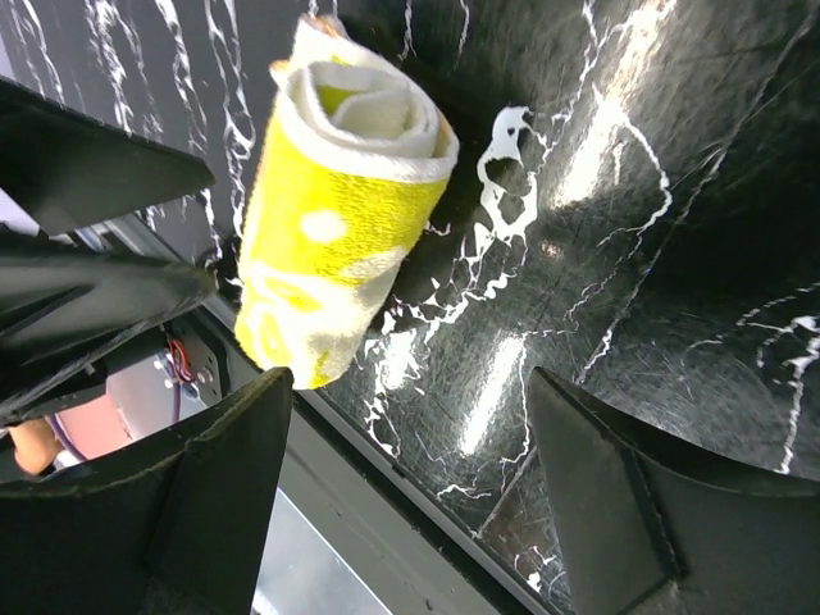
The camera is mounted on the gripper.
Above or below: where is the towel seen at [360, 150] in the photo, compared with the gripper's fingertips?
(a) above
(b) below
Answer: (a) above
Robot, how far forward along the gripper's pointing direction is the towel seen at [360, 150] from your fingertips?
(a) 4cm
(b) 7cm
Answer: (a) 4cm
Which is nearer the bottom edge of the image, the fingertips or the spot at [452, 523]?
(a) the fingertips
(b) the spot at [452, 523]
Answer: (b) the spot at [452, 523]
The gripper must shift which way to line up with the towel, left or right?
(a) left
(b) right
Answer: (a) left
